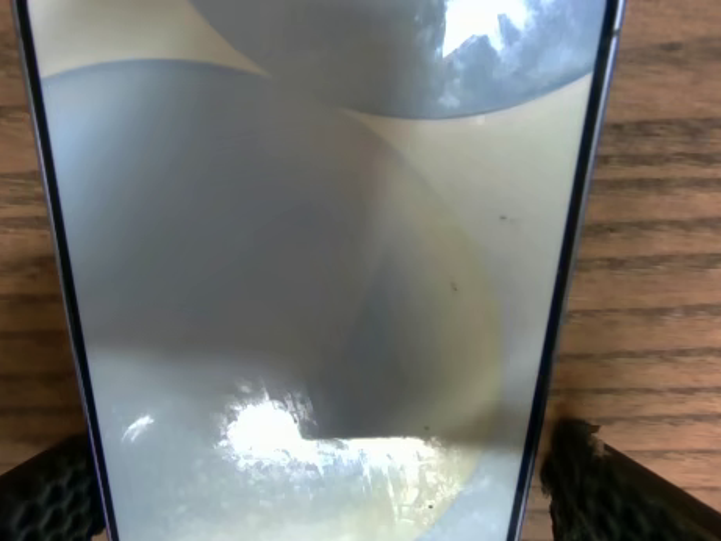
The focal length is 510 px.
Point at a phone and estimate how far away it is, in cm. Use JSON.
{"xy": [318, 155], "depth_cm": 6.9}
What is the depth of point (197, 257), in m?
0.074
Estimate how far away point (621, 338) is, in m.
0.087
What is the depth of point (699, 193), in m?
0.078
